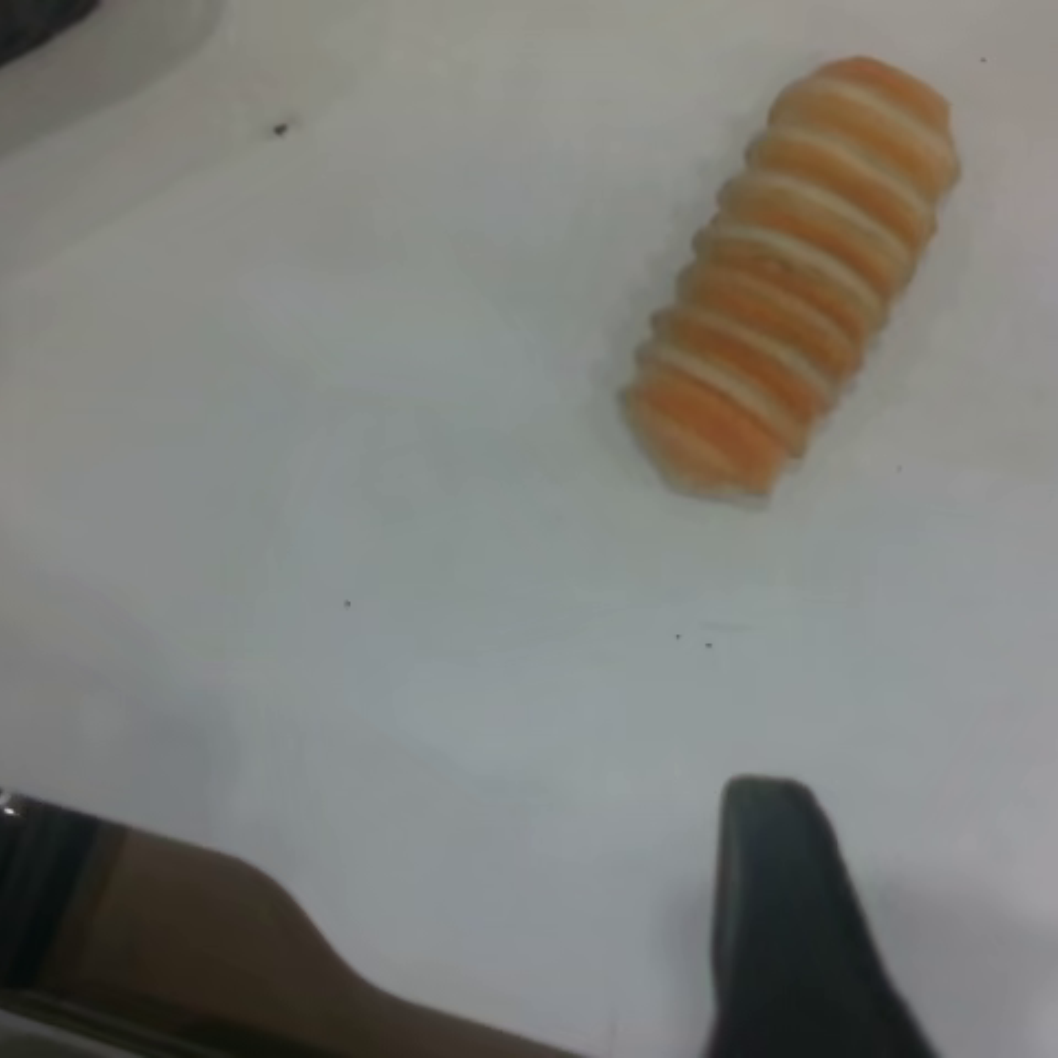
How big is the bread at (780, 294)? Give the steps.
Physical size ≈ 14.9 cm
Endpoints: (672, 483), (908, 75)
Size in the image = √((908 − 672)² + (483 − 75)²) = 471 px
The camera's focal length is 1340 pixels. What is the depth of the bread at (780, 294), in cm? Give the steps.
Distance from the camera = focal length × physical size / size in the image = 1340 × 14.9 / 471 = 42.4 cm
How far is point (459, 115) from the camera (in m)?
0.47
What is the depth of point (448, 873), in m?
0.41
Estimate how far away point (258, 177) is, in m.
0.48
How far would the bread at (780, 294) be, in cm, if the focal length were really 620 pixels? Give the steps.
Distance from the camera = focal length × physical size / size in the image = 620 × 14.9 / 471 = 19.6 cm
